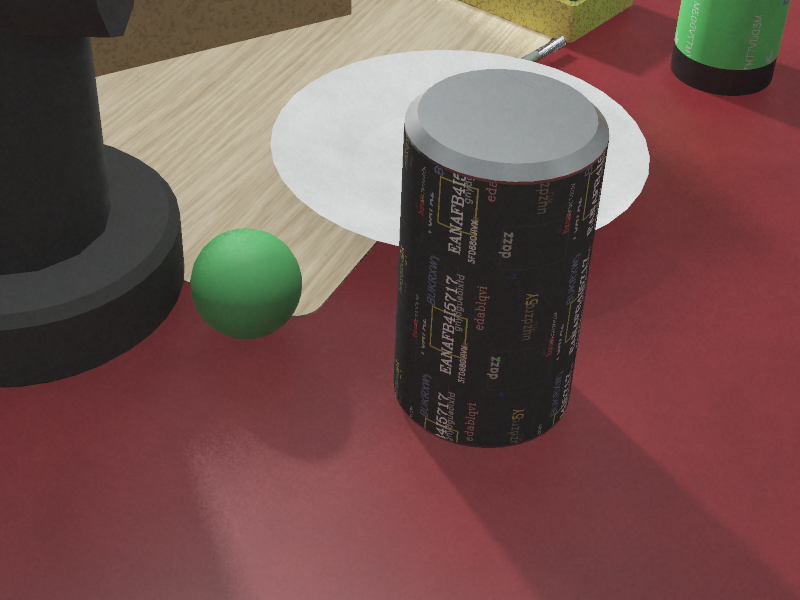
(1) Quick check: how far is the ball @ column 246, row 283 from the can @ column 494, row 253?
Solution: About 4 inches.
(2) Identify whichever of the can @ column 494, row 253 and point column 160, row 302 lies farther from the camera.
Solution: Point column 160, row 302.
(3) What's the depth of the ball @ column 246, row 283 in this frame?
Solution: About 20 inches.
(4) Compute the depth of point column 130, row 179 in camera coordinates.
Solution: About 22 inches.
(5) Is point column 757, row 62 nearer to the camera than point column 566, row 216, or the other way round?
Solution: Point column 566, row 216.
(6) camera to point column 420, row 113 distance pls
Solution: About 17 inches.
